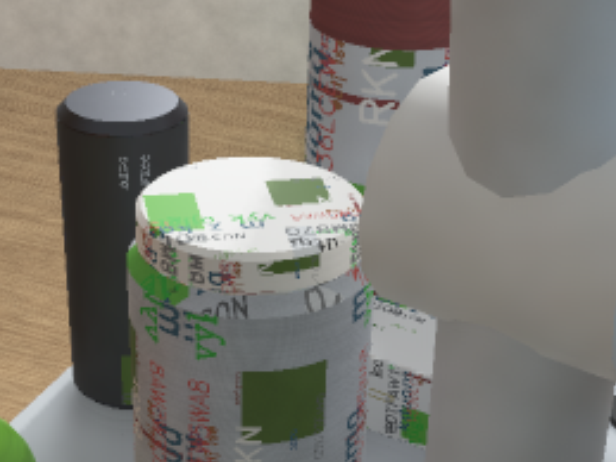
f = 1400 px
Along the camera's viewing axis, the jar at pixel (248,384) is 43.7 cm out.
The depth of the spot at pixel (469,170) is 37.3 cm.
Between the spot at pixel (36,191) and the spot at pixel (422,72), the one closer to the camera is the spot at pixel (422,72).
The depth of the spot at pixel (576,458) is 40.9 cm.
The spot at pixel (376,198) lies at roughly 38.8 cm from the camera.
From the viewpoint of this photo, the spot at pixel (105,153) is 54.7 cm away.
Seen from the camera, the spot at pixel (503,432) lies at a depth of 40.2 cm.
